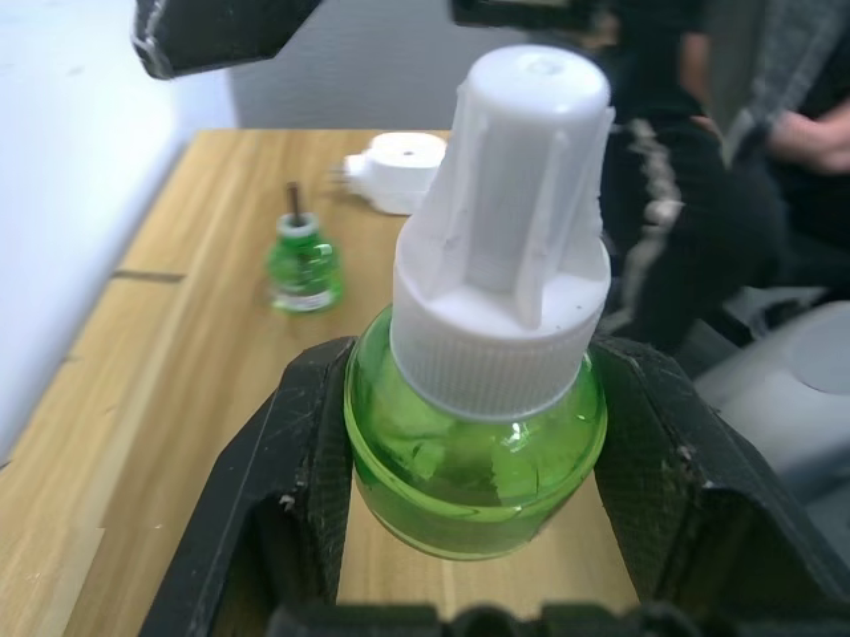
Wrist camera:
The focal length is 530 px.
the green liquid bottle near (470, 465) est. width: 2.5 centimetres
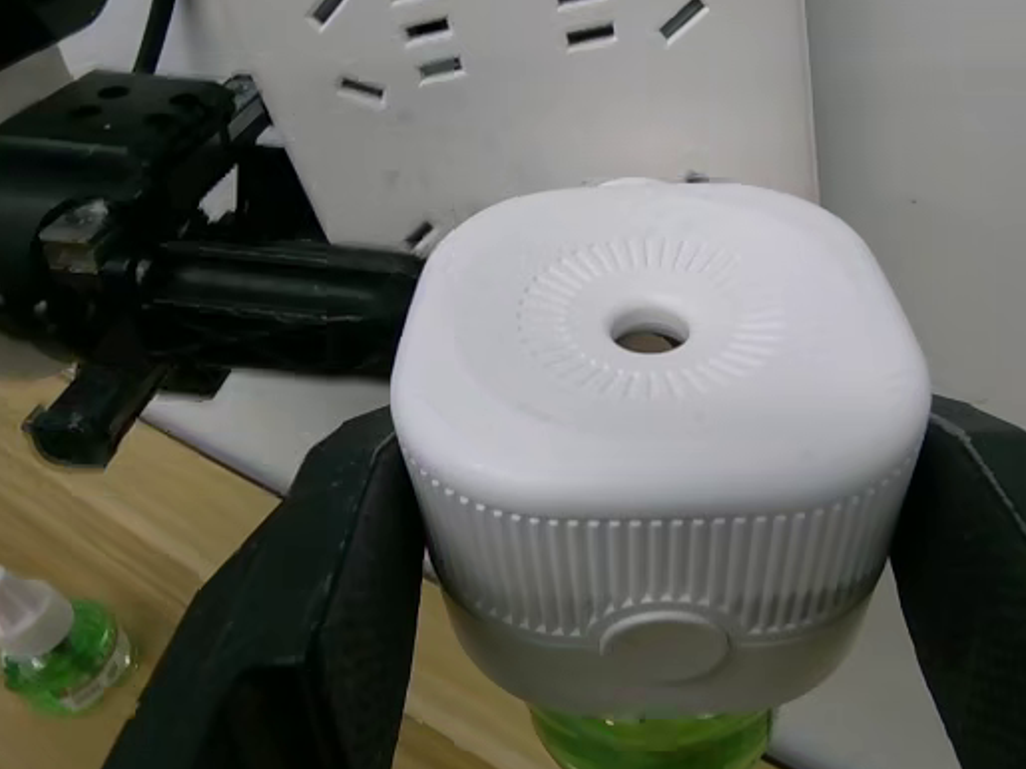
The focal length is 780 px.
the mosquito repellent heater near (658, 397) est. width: 5.1 centimetres
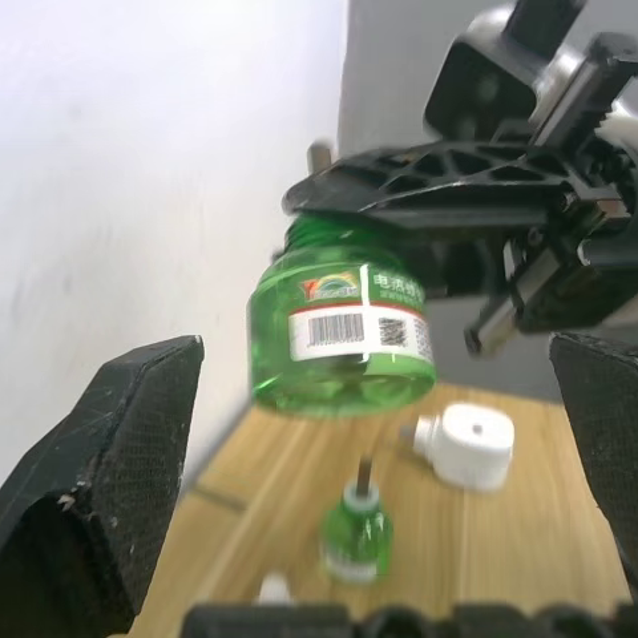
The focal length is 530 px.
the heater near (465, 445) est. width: 6.3 centimetres
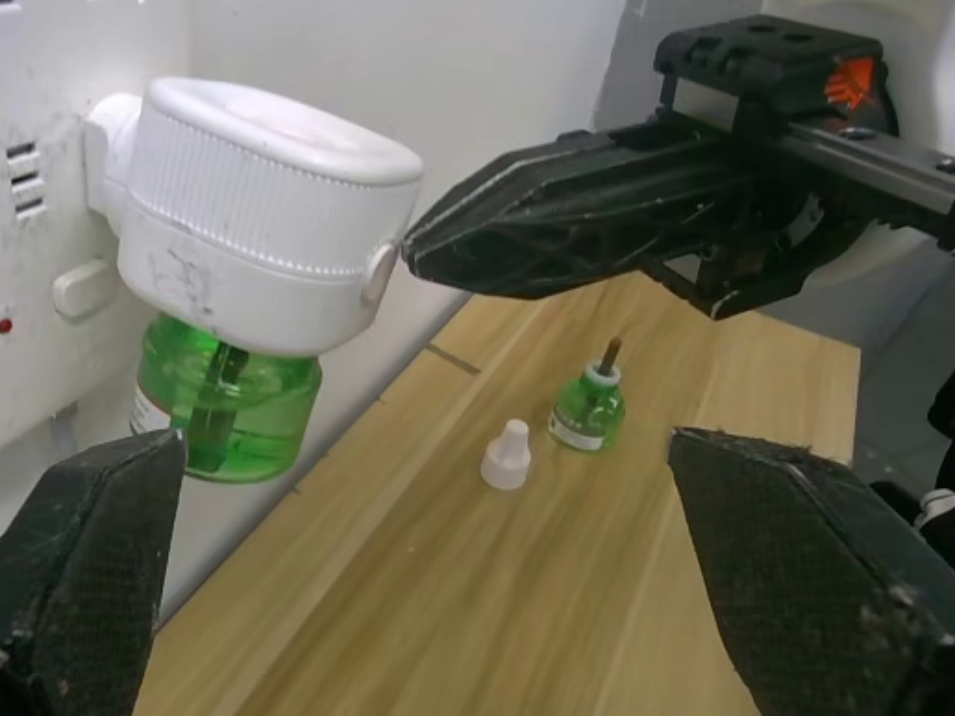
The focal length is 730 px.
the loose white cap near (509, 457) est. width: 2.7 centimetres
